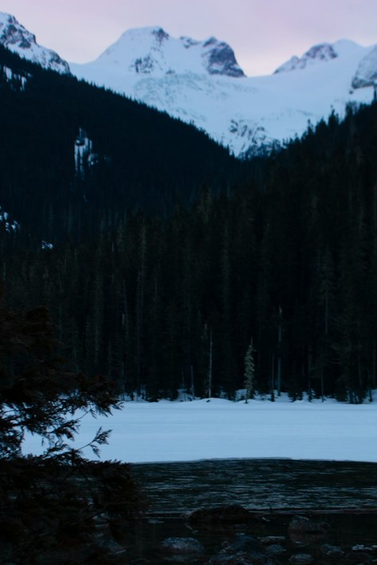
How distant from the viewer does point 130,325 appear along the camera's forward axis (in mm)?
79958

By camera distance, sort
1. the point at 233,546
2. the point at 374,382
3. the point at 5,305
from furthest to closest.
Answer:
the point at 374,382 → the point at 233,546 → the point at 5,305

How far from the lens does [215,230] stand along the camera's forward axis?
264 feet

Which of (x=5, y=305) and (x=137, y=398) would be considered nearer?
(x=5, y=305)

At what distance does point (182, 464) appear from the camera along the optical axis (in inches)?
934

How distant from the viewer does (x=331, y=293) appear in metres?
70.3

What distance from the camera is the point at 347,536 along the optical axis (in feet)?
41.5

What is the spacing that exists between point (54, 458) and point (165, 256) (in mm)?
75620

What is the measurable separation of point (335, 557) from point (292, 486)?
26.0ft

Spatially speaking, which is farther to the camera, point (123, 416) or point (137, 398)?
point (137, 398)

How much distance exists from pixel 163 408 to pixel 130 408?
2.56 m

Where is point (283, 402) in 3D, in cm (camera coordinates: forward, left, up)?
(6518, -821, -1045)

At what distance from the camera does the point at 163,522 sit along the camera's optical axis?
556 inches

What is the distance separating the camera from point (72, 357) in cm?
556

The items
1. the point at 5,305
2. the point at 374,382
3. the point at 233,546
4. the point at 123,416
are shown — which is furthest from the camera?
the point at 374,382

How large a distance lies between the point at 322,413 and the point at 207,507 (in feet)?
122

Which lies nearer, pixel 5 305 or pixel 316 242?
pixel 5 305

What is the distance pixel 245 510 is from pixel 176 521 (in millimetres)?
1328

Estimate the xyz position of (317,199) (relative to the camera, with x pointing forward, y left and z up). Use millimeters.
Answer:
(79495, -13346, 8545)

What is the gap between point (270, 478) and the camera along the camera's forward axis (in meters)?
20.4

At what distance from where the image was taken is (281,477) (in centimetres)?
2074

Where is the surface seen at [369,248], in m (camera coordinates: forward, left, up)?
(70.81, -16.88, 3.21)

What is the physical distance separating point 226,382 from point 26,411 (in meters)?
65.3
